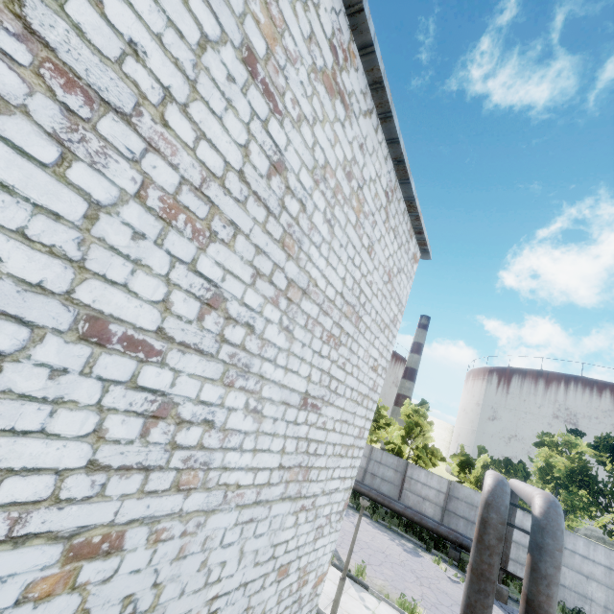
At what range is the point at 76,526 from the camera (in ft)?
8.83

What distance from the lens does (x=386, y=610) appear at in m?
10.1

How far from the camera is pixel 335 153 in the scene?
512 cm

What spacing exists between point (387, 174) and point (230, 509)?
23.2 feet

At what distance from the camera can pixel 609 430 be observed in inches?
2459

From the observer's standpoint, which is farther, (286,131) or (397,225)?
(397,225)

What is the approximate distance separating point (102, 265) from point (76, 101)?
47.2 inches

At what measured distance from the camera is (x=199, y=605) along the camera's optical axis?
4105 mm

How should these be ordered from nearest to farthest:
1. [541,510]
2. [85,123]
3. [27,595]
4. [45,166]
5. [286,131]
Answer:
1. [45,166]
2. [85,123]
3. [27,595]
4. [286,131]
5. [541,510]

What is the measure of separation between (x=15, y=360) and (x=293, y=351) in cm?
338

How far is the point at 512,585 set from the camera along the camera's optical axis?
17000 millimetres

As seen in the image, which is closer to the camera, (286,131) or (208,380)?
(208,380)

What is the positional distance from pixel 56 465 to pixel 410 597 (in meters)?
14.6

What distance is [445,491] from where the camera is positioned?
2112 cm

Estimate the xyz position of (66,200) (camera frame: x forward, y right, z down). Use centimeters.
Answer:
(229, -179, -79)

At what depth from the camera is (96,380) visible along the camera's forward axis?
2645 mm

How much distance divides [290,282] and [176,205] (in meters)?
2.05

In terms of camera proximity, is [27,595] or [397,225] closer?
[27,595]

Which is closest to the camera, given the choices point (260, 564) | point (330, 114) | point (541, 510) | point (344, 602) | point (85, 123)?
point (85, 123)

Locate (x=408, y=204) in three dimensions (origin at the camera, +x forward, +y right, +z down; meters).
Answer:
(8.21, 2.71, -2.73)

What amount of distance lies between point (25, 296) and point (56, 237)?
1.56ft

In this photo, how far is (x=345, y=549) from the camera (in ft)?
44.5

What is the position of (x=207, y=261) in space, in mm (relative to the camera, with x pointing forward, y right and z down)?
(3387, -1095, -503)
